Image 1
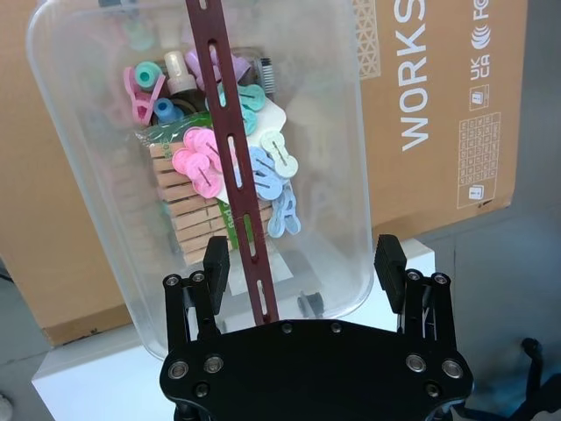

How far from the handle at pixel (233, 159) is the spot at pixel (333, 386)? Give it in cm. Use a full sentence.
The real-world distance between the spot at pixel (333, 386) and the handle at pixel (233, 159) is approximately 15.9 cm.

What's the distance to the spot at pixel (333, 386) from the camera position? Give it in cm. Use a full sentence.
As far as I can tell, the spot at pixel (333, 386) is 10.3 cm from the camera.

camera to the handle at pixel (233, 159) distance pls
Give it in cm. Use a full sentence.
The handle at pixel (233, 159) has a depth from the camera of 22.7 cm.

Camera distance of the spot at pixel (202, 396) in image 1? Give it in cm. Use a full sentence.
The distance from the camera to the spot at pixel (202, 396) in image 1 is 10.1 cm.

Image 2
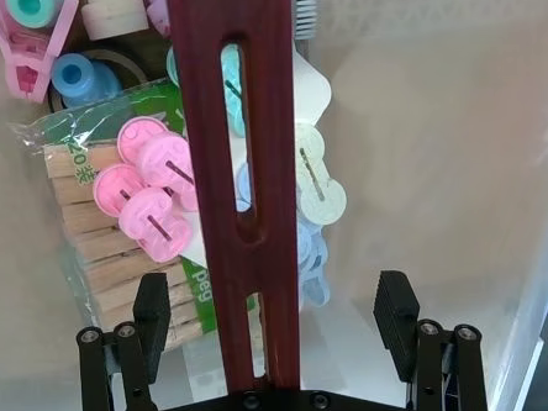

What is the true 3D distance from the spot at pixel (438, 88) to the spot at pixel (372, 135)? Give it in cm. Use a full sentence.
A string stretched from the spot at pixel (438, 88) to the spot at pixel (372, 135) would measure 4.6 cm.

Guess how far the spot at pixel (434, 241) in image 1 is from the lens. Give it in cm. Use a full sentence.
The camera sees the spot at pixel (434, 241) in image 1 at a depth of 119.4 cm.

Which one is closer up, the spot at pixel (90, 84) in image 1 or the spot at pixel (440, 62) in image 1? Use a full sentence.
Depth-wise, of the spot at pixel (90, 84) in image 1 and the spot at pixel (440, 62) in image 1, the nearer is the spot at pixel (90, 84) in image 1.

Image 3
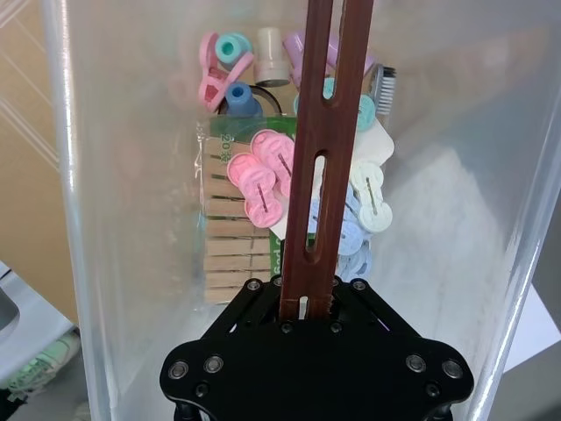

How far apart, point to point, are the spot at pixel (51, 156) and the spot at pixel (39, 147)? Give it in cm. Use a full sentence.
The direct distance between the spot at pixel (51, 156) and the spot at pixel (39, 147) works out to 1.4 cm.

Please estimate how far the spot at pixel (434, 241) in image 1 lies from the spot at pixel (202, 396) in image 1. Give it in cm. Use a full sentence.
The spot at pixel (434, 241) in image 1 and the spot at pixel (202, 396) in image 1 sit about 123.1 cm from each other.

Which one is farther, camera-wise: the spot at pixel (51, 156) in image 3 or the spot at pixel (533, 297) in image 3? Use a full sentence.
Of the spot at pixel (51, 156) in image 3 and the spot at pixel (533, 297) in image 3, the one sitting further away is the spot at pixel (533, 297) in image 3.

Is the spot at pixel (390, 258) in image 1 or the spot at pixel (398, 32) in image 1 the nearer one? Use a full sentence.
Comparing the spot at pixel (390, 258) in image 1 with the spot at pixel (398, 32) in image 1, the nearer to the camera is the spot at pixel (390, 258) in image 1.

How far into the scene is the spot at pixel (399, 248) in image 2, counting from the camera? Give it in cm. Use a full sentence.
From the lens, the spot at pixel (399, 248) in image 2 is about 34.3 cm away.

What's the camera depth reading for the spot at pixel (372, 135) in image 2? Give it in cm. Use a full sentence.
The distance from the camera to the spot at pixel (372, 135) in image 2 comes out to 29.3 cm.

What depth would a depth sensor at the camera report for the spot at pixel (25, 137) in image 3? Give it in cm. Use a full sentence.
In camera coordinates, the spot at pixel (25, 137) in image 3 has a depth of 35.1 cm.

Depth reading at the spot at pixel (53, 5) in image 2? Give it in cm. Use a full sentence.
The z-distance from the camera to the spot at pixel (53, 5) in image 2 is 18.6 cm.

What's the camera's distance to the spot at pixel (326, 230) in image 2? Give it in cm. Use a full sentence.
Relative to the camera, the spot at pixel (326, 230) in image 2 sits at a depth of 31.7 cm.

